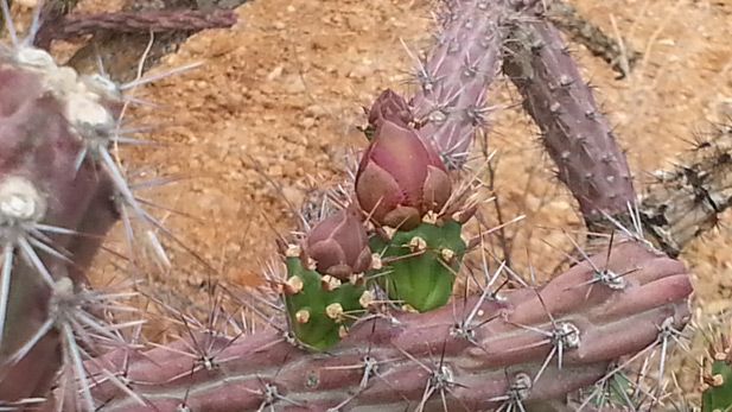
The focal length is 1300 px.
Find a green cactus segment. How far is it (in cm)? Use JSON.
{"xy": [420, 264], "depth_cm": 30.0}
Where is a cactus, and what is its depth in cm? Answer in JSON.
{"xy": [570, 121], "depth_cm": 44.8}
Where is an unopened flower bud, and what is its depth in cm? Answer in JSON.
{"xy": [401, 177], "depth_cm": 29.5}
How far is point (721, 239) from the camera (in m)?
0.60
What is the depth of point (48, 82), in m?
0.25
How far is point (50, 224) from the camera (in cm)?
24.8
